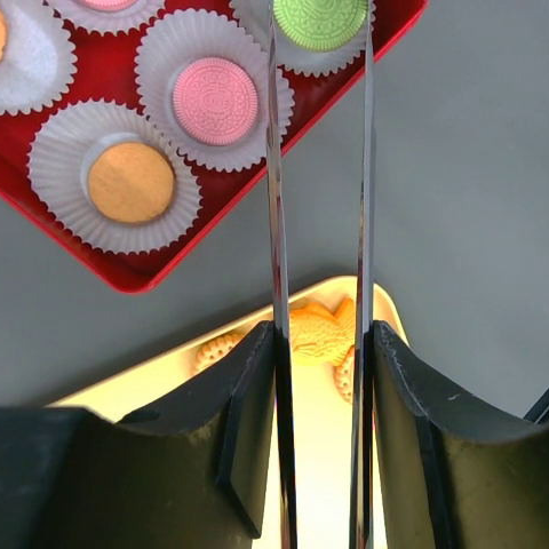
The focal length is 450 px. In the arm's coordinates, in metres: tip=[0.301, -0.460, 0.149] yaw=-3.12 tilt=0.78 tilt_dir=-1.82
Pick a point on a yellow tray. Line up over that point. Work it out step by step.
Yellow tray: at (323, 416)
Spot straight below the gripper: (272, 281)
Error right in the image ≈ 0.032 m
Error up in the image ≈ -0.093 m
Image right, in the arm's axes = (cos(yaw), sin(yaw)) = (cos(-3.12), sin(-3.12)) = (-1.000, -0.022)
Image up, in the arm's axes = (-sin(yaw), cos(yaw)) = (0.022, -1.000)
Move = error right × image right + error up × image up = 0.032 × (-1.000, -0.022) + (-0.093) × (0.022, -1.000) = (-0.034, 0.092) m
Target = tip + move = (0.301, -0.460) + (-0.034, 0.092) = (0.267, -0.368) m
Length of the move = √((-0.034)² + 0.092²) = 0.098 m
Lined up before moving (within 0.02 m)? 0.098 ≥ 0.02, so no
